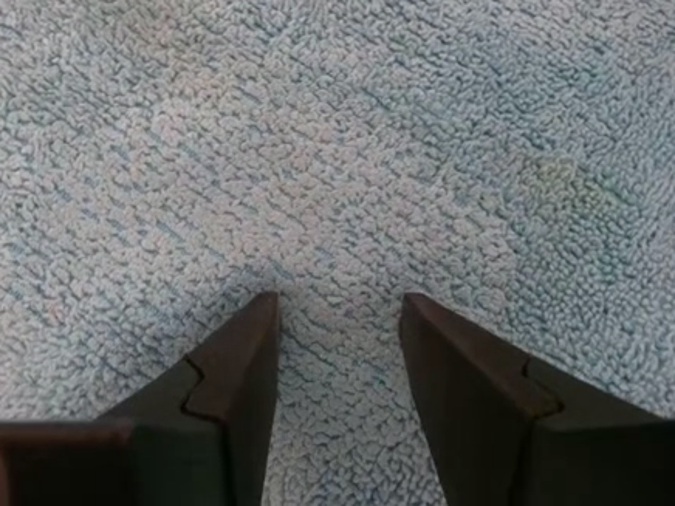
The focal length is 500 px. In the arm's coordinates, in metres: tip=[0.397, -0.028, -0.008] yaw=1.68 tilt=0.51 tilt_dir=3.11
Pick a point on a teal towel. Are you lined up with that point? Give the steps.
Teal towel: at (338, 342)
Where the gripper would land: (342, 320)
Offset right in the image: about -0.001 m
Offset up in the image: about -0.005 m
Image right, in the arm's axes = (cos(yaw), sin(yaw)) = (cos(1.68), sin(1.68)) = (-0.109, 0.994)
Image up, in the arm's axes = (-sin(yaw), cos(yaw)) = (-0.994, -0.109)
Move = offset right * image right + offset up * image up = -0.001 * (-0.109, 0.994) + (-0.005) * (-0.994, -0.109) = (0.005, 0.000) m
New position = tip + move = (0.397, -0.028) + (0.005, 0.000) = (0.402, -0.028) m
Length of the move = sqrt(0.005^2 + 0.000^2) = 0.005 m
Lined up (within 0.02 m)? 0.005 < 0.02, so yes
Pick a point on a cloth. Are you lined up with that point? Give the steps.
Cloth: at (338, 398)
Where the gripper would land: (342, 320)
Offset right in the image: about -0.001 m
Offset up in the image: about -0.017 m
Image right, in the arm's axes = (cos(yaw), sin(yaw)) = (cos(1.68), sin(1.68)) = (-0.109, 0.994)
Image up, in the arm's axes = (-sin(yaw), cos(yaw)) = (-0.994, -0.109)
Move = offset right * image right + offset up * image up = -0.001 * (-0.109, 0.994) + (-0.017) * (-0.994, -0.109) = (0.017, 0.001) m
New position = tip + move = (0.397, -0.028) + (0.017, 0.001) = (0.414, -0.027) m
Length of the move = sqrt(0.017^2 + 0.001^2) = 0.017 m
Lined up (within 0.02 m)? 0.017 < 0.02, so yes
